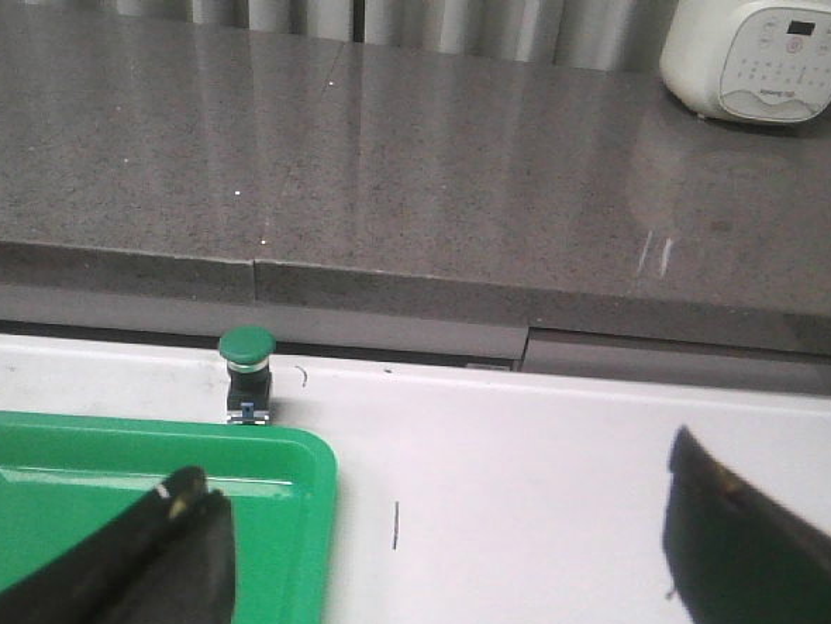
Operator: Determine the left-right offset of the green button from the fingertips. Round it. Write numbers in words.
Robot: Left by thirteen centimetres.
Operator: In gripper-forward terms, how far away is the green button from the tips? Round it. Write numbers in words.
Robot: Thirty-five centimetres.
